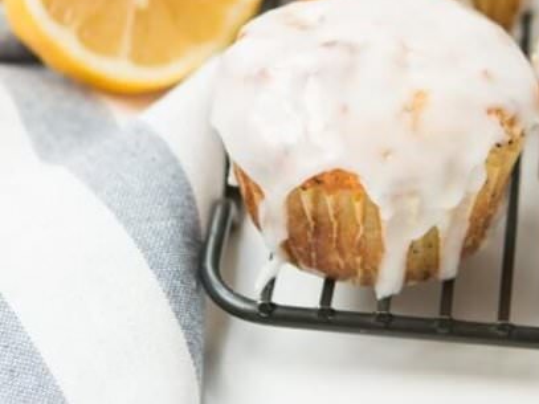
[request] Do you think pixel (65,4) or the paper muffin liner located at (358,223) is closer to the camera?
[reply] the paper muffin liner located at (358,223)
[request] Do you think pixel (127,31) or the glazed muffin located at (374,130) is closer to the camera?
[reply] the glazed muffin located at (374,130)
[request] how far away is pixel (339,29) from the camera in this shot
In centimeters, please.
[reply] 52 centimetres
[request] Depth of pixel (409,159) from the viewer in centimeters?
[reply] 49 centimetres
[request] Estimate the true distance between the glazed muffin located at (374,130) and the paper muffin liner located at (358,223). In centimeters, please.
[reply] 2 centimetres
